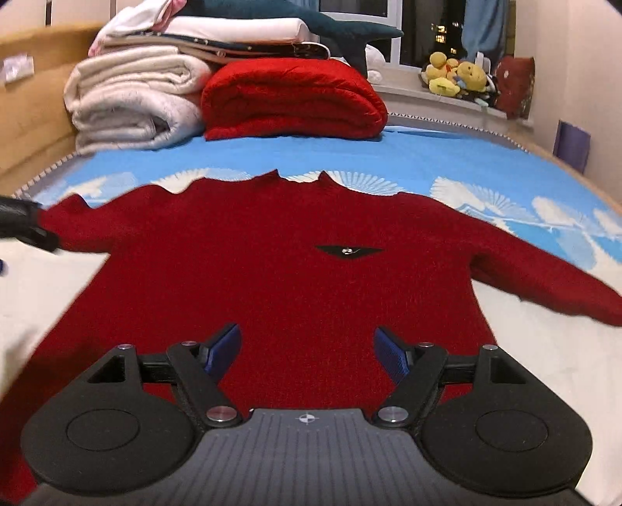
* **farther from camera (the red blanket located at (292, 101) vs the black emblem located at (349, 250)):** red blanket
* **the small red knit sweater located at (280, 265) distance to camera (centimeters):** 32
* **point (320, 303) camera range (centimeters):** 28
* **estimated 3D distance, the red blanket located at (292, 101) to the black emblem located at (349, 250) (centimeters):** 56
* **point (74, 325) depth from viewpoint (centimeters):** 23
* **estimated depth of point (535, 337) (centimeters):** 24
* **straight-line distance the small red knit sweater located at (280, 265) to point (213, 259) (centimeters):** 8
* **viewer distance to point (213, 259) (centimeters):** 33
